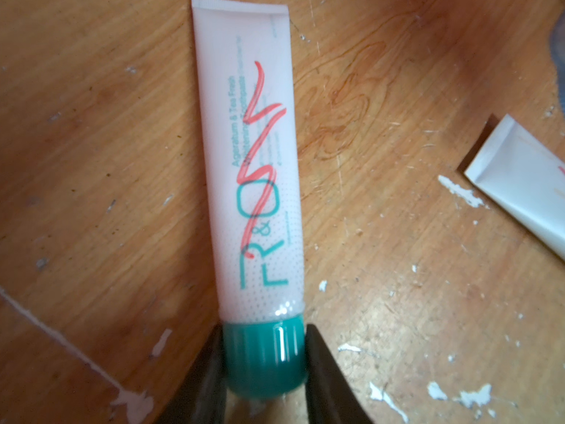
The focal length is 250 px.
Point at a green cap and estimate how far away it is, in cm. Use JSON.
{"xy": [265, 359], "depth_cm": 7.8}
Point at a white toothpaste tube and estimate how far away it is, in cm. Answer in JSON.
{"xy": [251, 175], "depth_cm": 9.2}
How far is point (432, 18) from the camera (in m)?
0.154
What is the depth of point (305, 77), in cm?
12.8
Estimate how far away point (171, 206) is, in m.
0.104
